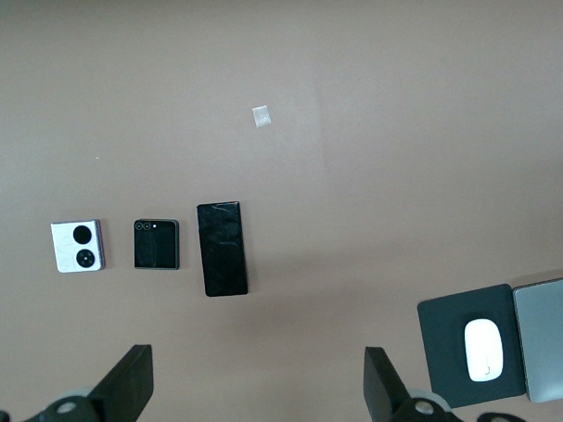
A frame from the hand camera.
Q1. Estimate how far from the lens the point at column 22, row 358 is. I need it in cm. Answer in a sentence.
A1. The depth is 62.6 cm.

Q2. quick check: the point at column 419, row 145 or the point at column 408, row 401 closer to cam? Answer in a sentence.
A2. The point at column 408, row 401 is closest.

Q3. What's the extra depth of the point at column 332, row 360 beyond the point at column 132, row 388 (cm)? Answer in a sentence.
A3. That's about 49.1 cm.

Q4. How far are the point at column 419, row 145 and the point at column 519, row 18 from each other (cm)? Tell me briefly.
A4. About 24.4 cm apart.

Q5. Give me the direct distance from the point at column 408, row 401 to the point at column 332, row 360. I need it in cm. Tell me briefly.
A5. Approximately 55.3 cm.

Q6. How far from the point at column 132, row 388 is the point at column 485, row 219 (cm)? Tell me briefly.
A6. Estimated: 61.3 cm.

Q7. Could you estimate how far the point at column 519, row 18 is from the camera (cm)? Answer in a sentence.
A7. The camera is 56.2 cm from the point at column 519, row 18.

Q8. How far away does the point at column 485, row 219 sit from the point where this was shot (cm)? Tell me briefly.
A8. About 59.5 cm from the camera.

